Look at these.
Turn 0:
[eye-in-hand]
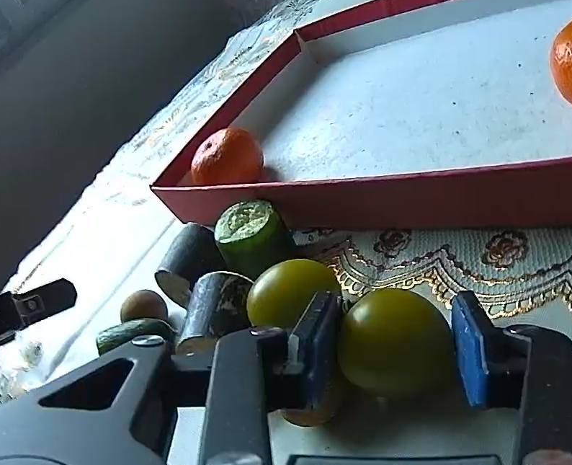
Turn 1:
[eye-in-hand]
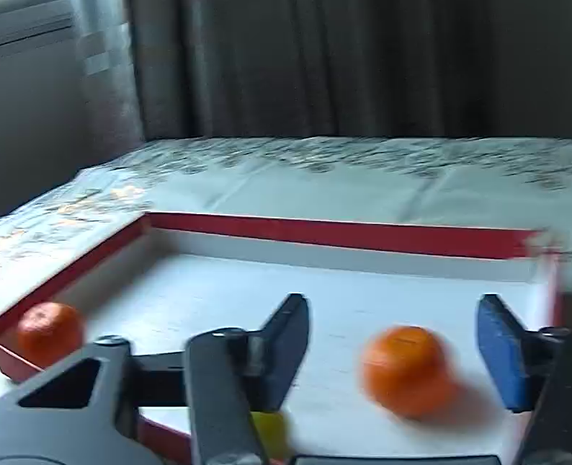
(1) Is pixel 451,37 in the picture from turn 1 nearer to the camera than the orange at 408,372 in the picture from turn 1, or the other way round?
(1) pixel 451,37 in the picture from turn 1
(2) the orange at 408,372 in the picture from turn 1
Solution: 2
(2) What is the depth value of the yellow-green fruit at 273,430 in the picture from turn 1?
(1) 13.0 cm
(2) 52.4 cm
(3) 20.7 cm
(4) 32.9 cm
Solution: 3
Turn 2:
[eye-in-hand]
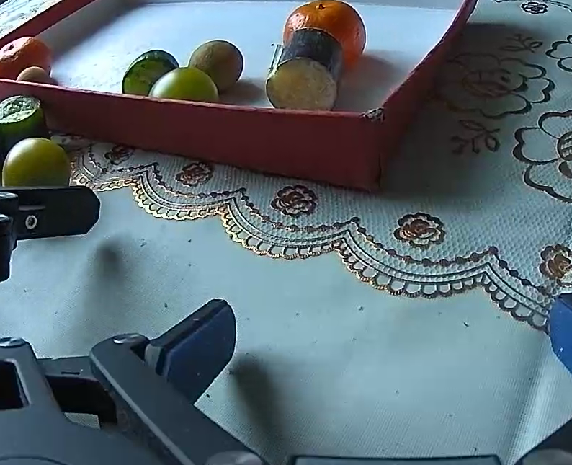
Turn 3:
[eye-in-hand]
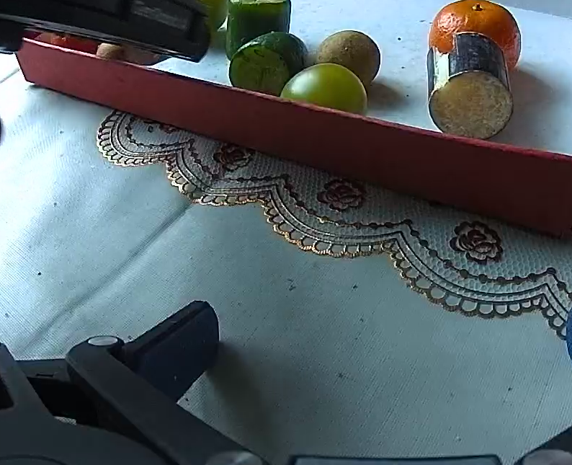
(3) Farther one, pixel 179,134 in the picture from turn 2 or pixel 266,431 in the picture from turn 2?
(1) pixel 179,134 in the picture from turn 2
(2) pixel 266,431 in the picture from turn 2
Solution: 1
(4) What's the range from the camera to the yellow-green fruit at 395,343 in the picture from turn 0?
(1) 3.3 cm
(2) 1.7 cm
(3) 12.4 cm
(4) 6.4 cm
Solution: 3
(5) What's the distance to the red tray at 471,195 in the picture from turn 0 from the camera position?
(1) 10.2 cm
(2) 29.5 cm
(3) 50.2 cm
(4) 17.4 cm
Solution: 4
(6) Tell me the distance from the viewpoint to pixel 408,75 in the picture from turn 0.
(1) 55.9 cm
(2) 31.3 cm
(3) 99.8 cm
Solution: 2
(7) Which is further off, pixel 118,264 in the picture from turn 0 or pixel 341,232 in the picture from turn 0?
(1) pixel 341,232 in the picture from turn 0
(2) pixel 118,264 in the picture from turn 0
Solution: 2
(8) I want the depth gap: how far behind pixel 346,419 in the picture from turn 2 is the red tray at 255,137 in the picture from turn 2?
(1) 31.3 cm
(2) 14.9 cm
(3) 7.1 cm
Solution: 3
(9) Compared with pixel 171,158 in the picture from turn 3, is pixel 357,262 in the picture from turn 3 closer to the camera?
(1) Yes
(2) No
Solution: 1
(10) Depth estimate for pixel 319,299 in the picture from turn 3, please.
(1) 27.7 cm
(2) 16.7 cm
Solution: 2
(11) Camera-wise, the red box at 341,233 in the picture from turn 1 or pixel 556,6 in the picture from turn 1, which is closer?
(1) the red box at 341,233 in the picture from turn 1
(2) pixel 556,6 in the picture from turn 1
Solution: 1
